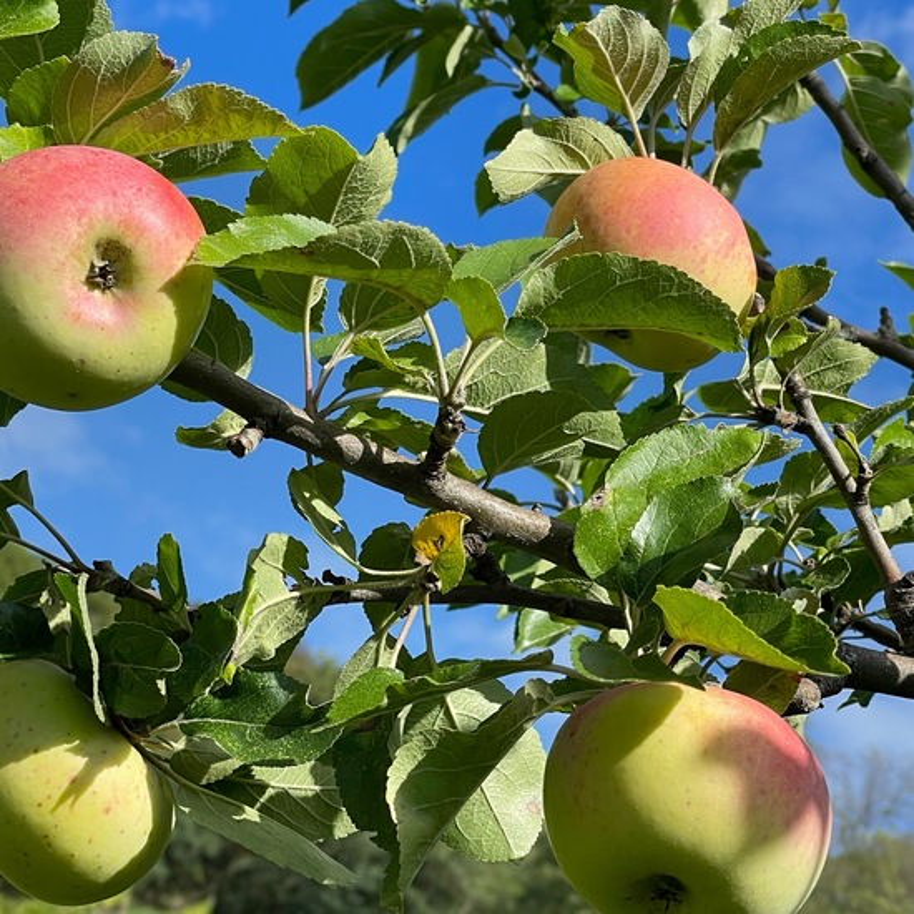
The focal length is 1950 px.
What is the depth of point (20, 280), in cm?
56.6
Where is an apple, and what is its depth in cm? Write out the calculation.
Pixel: (663, 238)
Endpoints: (604, 162), (717, 351)
Size in pixels = sqrt((717 - 604)^2 + (351 - 162)^2) = 220 px
Real size ≈ 8.0 cm
Distance = focal length * real size / size in pixels = 1950 * 8.0 / 220 = 70.9 cm
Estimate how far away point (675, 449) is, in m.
0.65
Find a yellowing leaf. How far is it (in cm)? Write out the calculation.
Pixel: (442, 545)
Endpoints: (437, 514), (447, 589)
Size in pixels = sqrt((447 - 437)^2 + (589 - 514)^2) = 76 px
Real size ≈ 2.4 cm
Distance = focal length * real size / size in pixels = 1950 * 2.4 / 76 = 61.6 cm
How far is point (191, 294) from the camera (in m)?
0.59
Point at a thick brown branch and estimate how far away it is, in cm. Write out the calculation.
Pixel: (378, 462)
Endpoints: (175, 369), (574, 555)
Size in pixels = sqrt((574 - 175)^2 + (555 - 369)^2) = 440 px
Real size ≈ 14.6 cm
Distance = focal length * real size / size in pixels = 1950 * 14.6 / 440 = 64.7 cm
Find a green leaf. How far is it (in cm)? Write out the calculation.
Pixel: (421, 687)
Endpoints: (333, 703), (552, 657)
Size in pixels = sqrt((552 - 333)^2 + (703 - 657)^2) = 224 px
Real size ≈ 6.7 cm
Distance = focal length * real size / size in pixels = 1950 * 6.7 / 224 = 58.3 cm
